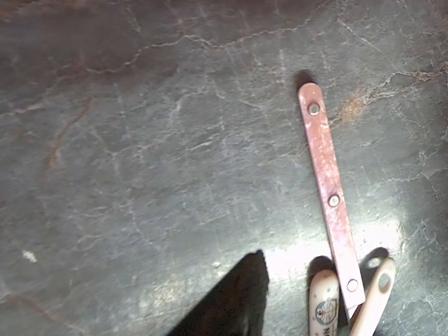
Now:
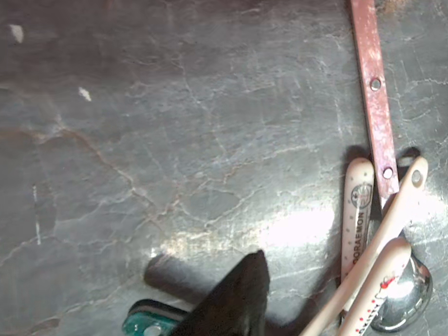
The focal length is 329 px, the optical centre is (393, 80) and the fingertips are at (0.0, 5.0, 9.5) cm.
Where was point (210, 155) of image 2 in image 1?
[166, 293]
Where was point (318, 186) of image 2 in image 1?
[282, 303]
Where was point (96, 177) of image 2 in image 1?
[45, 335]
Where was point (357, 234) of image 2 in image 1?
out of view
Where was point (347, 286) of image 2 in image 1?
out of view
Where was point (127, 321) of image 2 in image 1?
out of view
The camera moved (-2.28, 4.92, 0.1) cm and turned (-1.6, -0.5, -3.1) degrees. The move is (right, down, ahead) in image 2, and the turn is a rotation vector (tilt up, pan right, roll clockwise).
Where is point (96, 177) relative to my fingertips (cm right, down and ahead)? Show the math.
Same point in image 1: (45, 335)
Lens distortion: small
With the camera's turn undone = (45, 335) rotated by (1.6, 0.5, 3.1) degrees = (45, 300)
Shift in y = 300 - 177 = 123 px
Pixels from centre = 300 - 80 = 220 px
Depth = (focal length * move down - pixels from centre * move ahead) / shift = (329 * 4.92 - 220 * 0.1) / 123 = (1618.68 - 22) / 123 = 1596.68 / 123 = 13.0 cm
Right of the camera ~ -11.8 cm
Down from the camera ~ 3.6 cm
Offset = (right, down, depth) - fingertips = (-11.8, 3.6, 13.0) - (0.0, 5.0, 9.5) = (-11.8, -1.4, 3.5) cm
Would the fingertips close on that exact spot? no
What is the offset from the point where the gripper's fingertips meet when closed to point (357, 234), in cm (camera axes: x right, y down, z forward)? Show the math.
Same point in image 1: out of view, so can't triangulate
Estimated depth ~ 17.7 cm
Right of the camera ~ -2.0 cm
Down from the camera ~ 7.8 cm
Offset = (right, down, depth) - fingertips = (-2.0, 7.8, 17.7) - (0.0, 5.0, 9.5) = (-2.0, 2.8, 8.2) cm
Would the fingertips close on that exact spot? no
